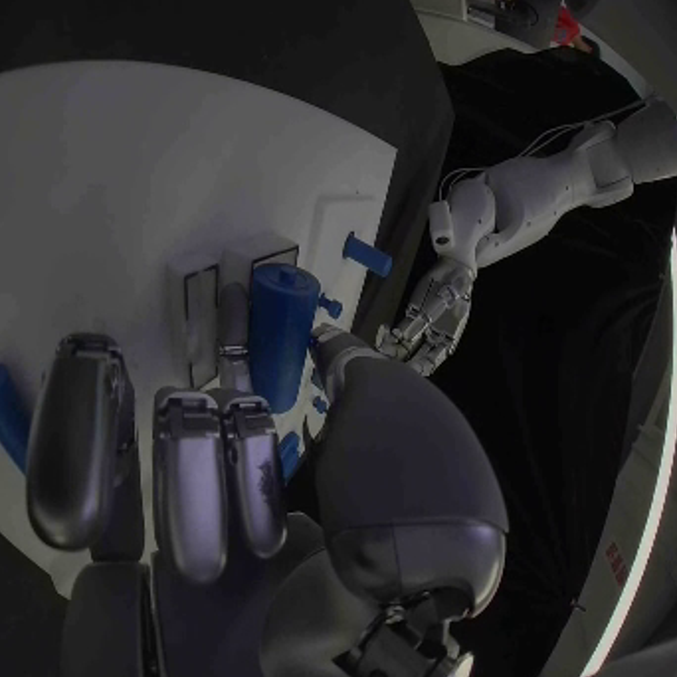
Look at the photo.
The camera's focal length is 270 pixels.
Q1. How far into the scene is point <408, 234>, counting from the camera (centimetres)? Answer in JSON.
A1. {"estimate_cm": 52.9}

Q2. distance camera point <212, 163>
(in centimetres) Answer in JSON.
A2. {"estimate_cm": 9.8}

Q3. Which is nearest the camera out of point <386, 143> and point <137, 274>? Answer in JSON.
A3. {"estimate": "point <137, 274>"}

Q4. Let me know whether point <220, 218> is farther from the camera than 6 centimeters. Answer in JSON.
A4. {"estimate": true}

